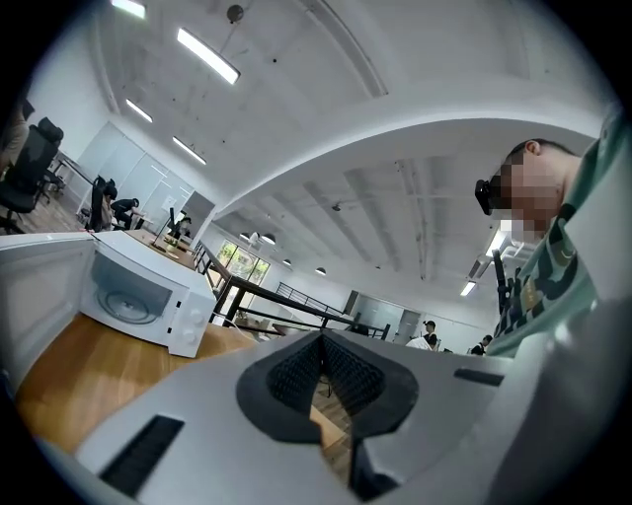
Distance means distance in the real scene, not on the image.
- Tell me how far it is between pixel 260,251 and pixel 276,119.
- 534.9 cm.
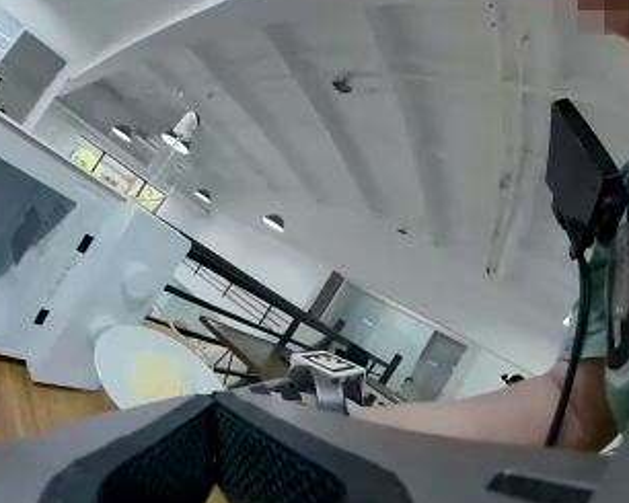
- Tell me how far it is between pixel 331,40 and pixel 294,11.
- 218.4 cm.
